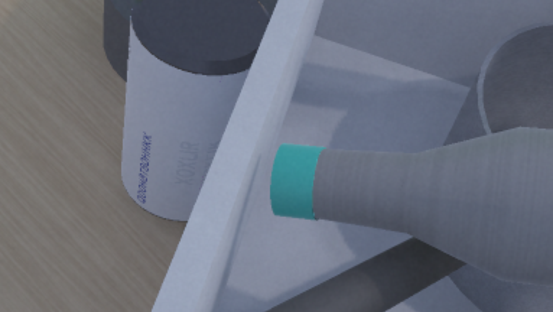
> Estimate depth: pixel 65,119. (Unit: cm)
49.5 centimeters.
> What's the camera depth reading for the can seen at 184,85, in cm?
38.0 centimeters.
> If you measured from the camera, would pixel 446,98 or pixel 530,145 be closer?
Pixel 530,145.
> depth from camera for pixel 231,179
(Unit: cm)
27.2 centimeters.
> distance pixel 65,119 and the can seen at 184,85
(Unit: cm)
14.1 centimeters.
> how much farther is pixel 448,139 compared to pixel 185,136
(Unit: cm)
7.2 centimeters.
